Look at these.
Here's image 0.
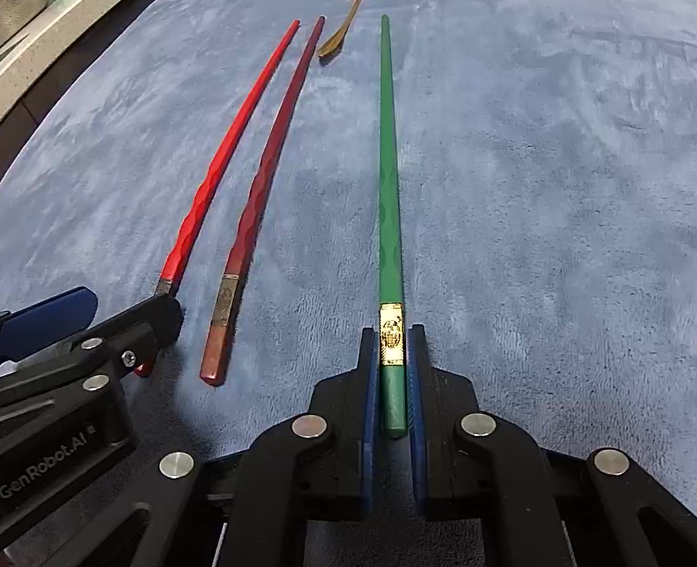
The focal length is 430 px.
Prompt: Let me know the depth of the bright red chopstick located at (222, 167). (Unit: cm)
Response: 19.4cm

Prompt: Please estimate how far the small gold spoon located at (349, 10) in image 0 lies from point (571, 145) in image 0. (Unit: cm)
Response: 19.3cm

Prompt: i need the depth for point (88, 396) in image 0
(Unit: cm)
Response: 8.5cm

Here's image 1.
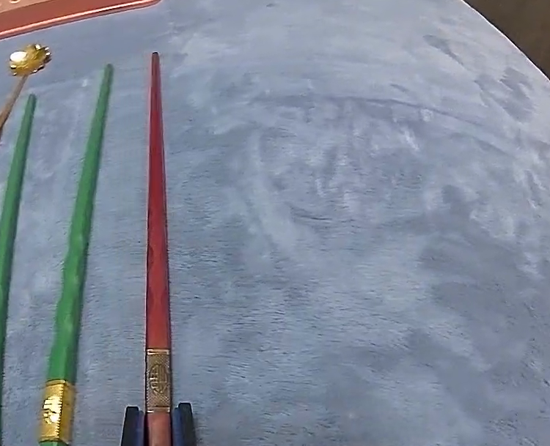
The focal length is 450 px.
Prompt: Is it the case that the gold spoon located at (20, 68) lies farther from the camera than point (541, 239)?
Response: yep

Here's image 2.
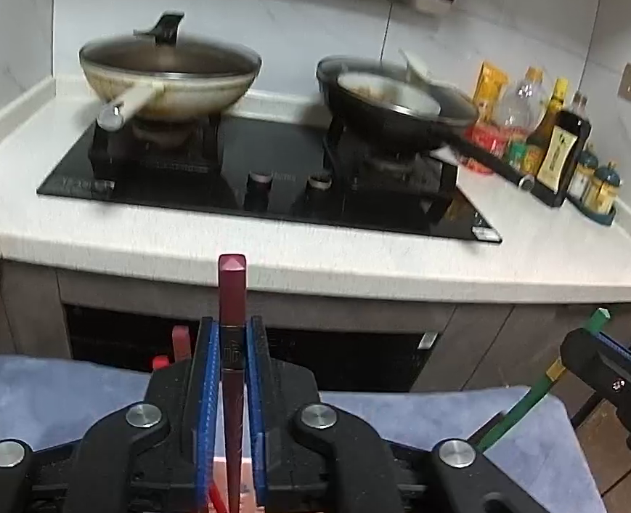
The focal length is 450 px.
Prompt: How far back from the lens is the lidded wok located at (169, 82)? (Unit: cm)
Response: 58.9cm

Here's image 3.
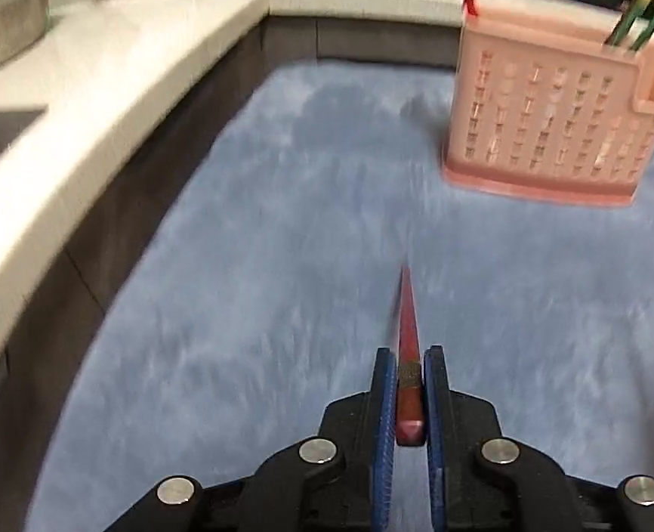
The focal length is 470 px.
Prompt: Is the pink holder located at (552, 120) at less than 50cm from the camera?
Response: yep

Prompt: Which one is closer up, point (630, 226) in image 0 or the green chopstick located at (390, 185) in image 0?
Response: point (630, 226) in image 0

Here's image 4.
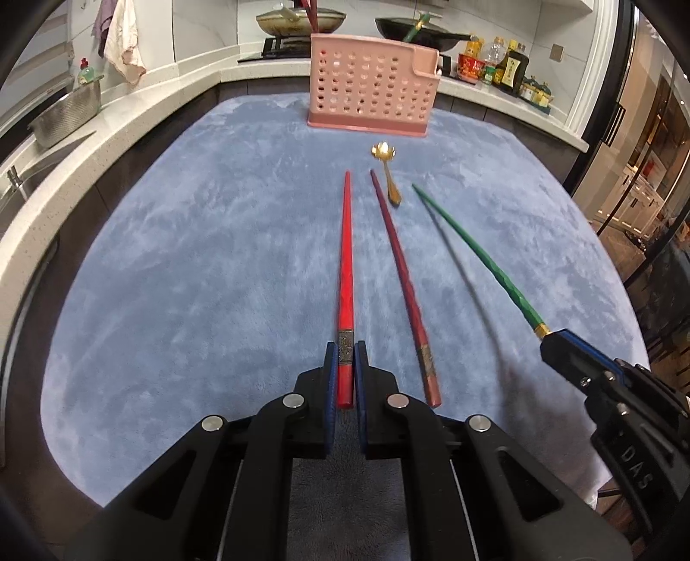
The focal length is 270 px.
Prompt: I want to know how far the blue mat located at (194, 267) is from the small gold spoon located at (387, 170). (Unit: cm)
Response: 22.6cm

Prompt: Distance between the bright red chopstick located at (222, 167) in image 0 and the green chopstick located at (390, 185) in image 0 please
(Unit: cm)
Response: 8.5cm

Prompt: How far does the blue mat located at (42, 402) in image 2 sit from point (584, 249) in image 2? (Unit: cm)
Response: 96.7cm

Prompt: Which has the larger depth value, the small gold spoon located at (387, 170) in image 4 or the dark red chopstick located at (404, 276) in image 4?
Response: the small gold spoon

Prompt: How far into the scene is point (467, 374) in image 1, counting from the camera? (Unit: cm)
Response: 13.3cm

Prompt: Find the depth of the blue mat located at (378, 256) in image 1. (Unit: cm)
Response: 16.3cm

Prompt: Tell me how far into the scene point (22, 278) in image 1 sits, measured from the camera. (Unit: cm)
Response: 14.9cm

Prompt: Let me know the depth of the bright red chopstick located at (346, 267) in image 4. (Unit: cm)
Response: 18.5cm

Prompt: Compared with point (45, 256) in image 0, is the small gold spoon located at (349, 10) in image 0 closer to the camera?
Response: nope

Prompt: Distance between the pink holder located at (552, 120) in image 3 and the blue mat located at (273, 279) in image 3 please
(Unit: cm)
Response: 24.4cm

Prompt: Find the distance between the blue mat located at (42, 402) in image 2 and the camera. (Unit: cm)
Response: 37.0cm

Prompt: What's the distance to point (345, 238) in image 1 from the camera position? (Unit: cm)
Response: 16.8cm

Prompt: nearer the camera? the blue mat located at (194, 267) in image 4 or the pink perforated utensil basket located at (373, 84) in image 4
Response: the blue mat

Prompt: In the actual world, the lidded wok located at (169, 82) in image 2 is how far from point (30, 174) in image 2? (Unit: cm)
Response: 27.4cm

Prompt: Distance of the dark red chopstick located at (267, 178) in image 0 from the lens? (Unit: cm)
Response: 17.8cm

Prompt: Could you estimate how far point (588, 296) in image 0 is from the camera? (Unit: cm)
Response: 11.9cm

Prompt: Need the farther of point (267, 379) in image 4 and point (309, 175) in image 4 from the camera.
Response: point (309, 175) in image 4

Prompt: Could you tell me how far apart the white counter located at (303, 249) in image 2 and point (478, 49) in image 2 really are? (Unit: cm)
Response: 80.2cm

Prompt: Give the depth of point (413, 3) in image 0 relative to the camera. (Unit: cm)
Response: 24.0cm

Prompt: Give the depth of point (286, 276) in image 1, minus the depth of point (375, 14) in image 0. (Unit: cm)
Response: -8.8cm

